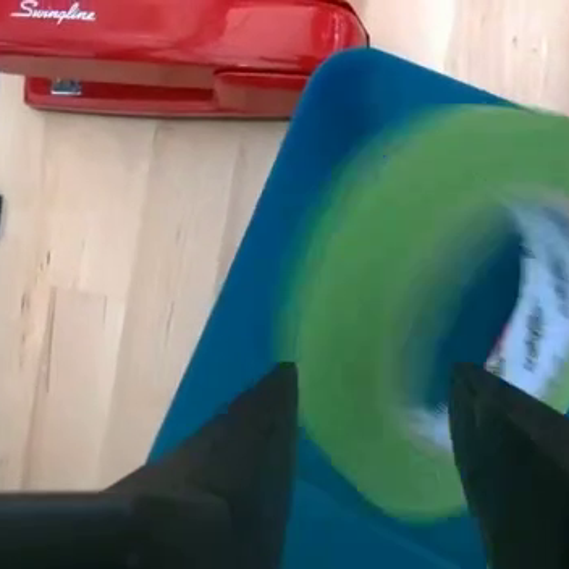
Q1. What left-right shift would put the TCP in line with the stapler at pixel (128, 57)?
A. 95 mm to the left
B. 95 mm to the right
A1. A

Q2. How far should the end effector advance along its axis to be level with the stapler at pixel (128, 57)?
A. 434 mm
B. 146 mm
C. 252 mm
A2. B

